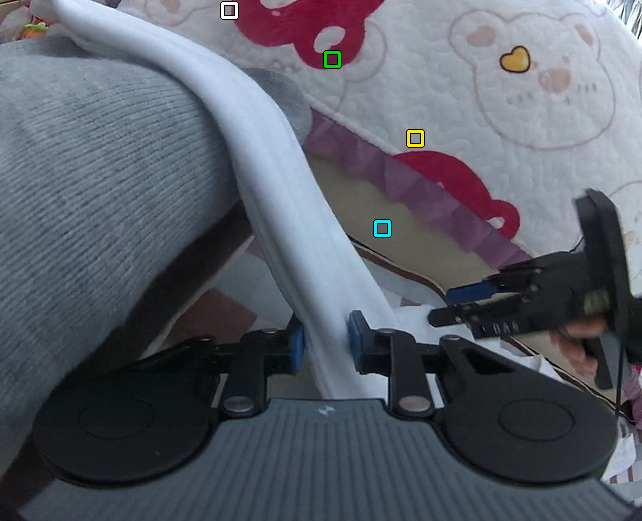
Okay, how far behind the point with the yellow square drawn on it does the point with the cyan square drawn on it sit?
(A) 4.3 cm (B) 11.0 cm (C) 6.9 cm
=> (C)
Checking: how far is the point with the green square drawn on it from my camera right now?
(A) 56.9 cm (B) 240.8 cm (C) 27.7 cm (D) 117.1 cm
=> (C)
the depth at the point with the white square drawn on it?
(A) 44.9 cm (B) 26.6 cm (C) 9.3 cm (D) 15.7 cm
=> (B)
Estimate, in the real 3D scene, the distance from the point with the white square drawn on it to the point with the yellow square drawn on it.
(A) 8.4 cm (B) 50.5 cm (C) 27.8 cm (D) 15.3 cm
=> (C)
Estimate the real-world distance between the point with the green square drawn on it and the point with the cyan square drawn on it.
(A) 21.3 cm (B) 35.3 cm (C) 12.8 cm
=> (A)
